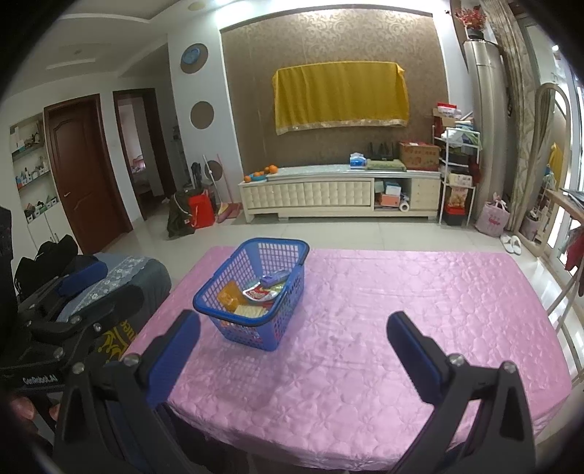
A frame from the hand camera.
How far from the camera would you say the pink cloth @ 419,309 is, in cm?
45.3 centimeters
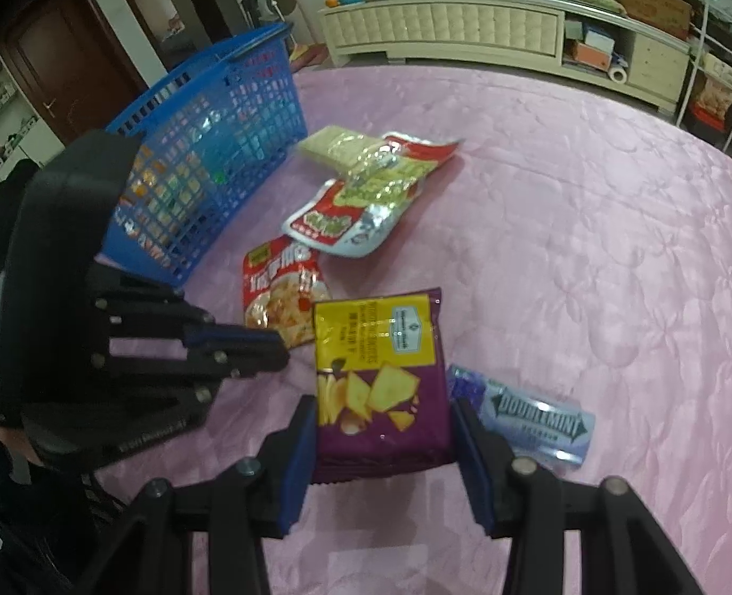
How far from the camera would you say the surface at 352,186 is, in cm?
23.9 centimeters
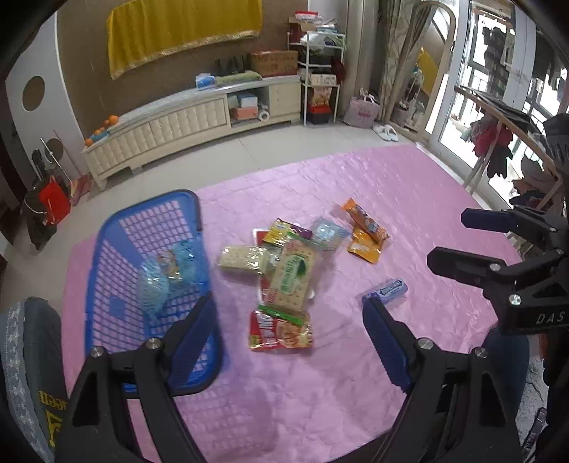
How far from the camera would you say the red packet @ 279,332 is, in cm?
29.1 centimeters
